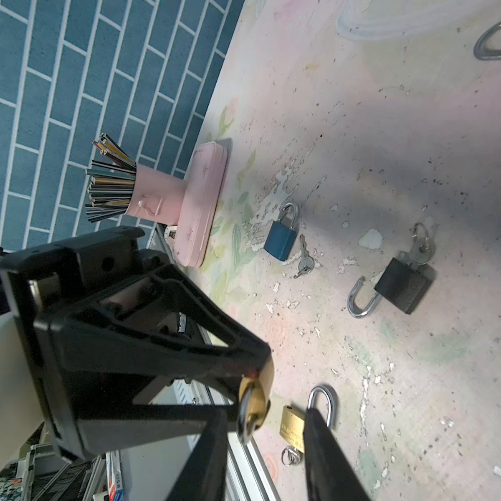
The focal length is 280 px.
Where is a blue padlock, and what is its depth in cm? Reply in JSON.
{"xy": [280, 241], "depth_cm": 32.4}
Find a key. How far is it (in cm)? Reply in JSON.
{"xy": [308, 263], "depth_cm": 30.1}
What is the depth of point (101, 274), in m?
0.132
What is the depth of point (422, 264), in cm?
20.8
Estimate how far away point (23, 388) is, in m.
0.121
